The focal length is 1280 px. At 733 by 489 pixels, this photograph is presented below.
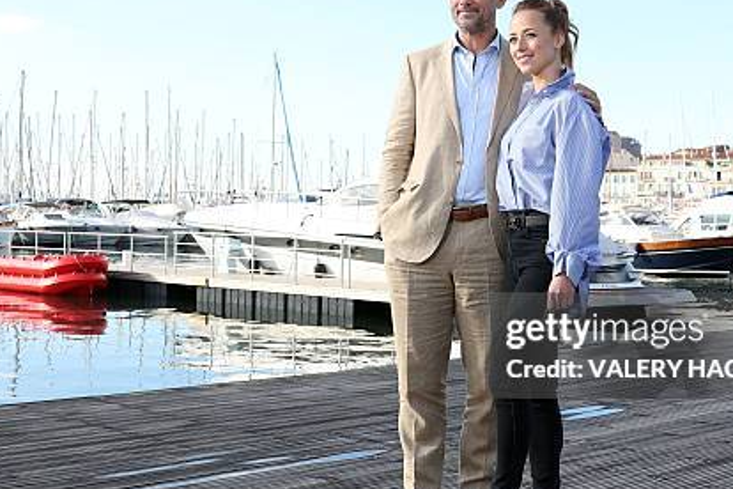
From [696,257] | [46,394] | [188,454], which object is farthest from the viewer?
[696,257]

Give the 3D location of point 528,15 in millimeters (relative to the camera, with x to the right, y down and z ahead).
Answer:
(452, -640, 3544)

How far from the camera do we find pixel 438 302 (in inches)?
147

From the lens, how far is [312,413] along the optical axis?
634 cm

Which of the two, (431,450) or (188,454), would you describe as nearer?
(431,450)

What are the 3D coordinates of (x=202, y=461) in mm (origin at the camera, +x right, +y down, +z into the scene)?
(-644, 853, 5041)

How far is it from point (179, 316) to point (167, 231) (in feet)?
60.2

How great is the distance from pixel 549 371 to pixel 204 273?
2345 cm

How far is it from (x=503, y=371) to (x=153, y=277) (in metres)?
24.3

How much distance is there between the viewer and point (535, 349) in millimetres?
3513

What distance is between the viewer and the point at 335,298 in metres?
23.4

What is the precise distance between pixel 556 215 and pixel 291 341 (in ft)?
54.0

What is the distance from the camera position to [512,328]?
3552mm

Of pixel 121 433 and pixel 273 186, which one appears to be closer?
pixel 121 433

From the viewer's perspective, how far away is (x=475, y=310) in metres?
3.69

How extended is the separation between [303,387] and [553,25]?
4.15 metres

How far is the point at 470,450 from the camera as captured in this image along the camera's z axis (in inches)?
149

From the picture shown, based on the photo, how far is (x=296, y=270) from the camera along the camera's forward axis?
25.4 metres

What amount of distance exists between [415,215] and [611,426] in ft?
8.66

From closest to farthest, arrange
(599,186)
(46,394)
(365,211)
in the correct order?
(599,186), (46,394), (365,211)

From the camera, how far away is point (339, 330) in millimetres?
21441

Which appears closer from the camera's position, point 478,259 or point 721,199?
point 478,259

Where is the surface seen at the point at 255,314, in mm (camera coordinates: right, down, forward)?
(-2091, 1321, 24171)
